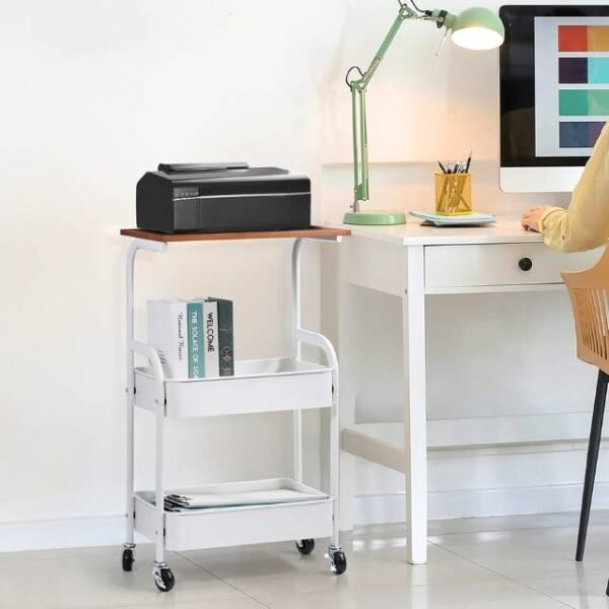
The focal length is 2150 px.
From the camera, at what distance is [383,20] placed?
5.67 m

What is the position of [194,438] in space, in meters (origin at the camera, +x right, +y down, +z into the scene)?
(-0.29, 0.35, 5.62)

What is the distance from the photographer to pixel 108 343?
17.9 feet

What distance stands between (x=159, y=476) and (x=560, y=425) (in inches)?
57.9

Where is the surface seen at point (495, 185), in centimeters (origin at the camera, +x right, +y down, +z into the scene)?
(52, -33, 590)

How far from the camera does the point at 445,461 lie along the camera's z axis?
594 cm

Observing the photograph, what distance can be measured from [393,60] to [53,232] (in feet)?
3.42

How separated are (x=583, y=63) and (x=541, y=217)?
2.39 ft

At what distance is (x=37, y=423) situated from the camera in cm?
541

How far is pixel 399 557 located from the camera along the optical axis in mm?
5231

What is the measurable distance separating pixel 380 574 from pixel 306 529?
21 centimetres

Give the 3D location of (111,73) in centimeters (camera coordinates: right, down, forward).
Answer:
(-48, -58, 538)

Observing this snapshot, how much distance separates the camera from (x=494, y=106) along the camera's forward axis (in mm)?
5863

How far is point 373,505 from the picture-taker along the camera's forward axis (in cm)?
581

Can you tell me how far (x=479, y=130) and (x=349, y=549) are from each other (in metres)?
1.24

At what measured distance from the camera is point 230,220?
4.79 metres

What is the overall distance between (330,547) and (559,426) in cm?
110

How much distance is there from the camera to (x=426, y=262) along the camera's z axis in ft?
16.3
